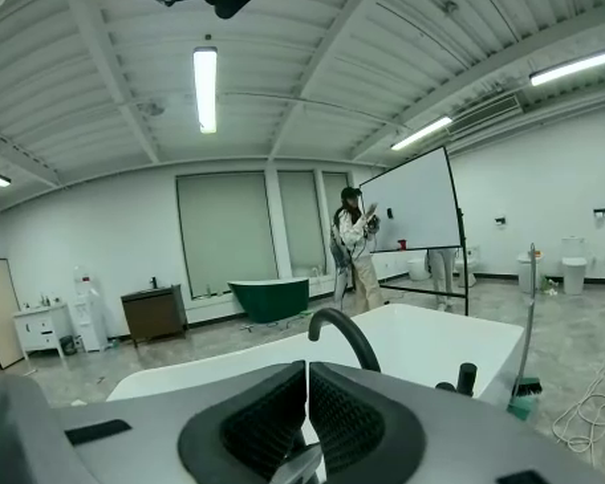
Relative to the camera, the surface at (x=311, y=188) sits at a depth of 4.7 metres.
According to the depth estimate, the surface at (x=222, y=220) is 4.0 metres from the camera.
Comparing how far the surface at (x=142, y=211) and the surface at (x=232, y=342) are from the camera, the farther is the surface at (x=142, y=211).
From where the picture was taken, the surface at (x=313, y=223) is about 4.7 metres away.
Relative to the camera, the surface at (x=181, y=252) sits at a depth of 3.7 metres.
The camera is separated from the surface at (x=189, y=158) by 3.6 metres.
